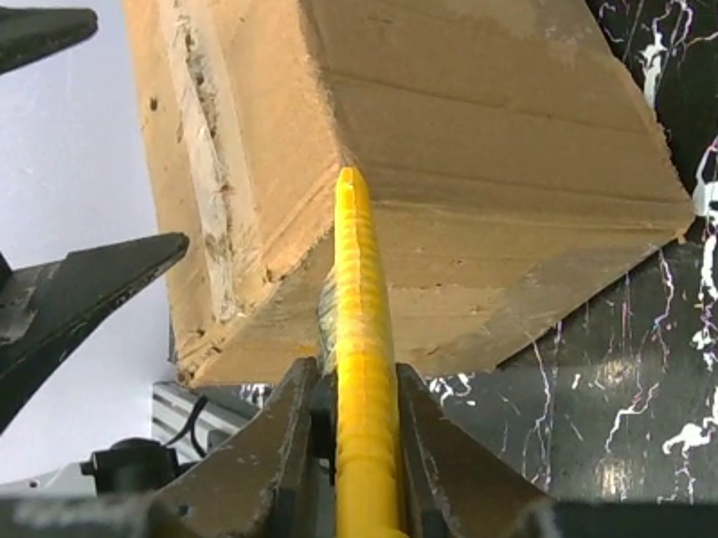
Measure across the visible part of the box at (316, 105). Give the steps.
Real span ≈ 22.1 cm
Endpoints: (142, 131), (616, 61)
Span in the image = √((616 - 142)² + (131 - 61)²) = 479 px
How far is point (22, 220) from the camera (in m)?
0.800
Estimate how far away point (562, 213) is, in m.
0.243
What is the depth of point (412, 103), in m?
0.224
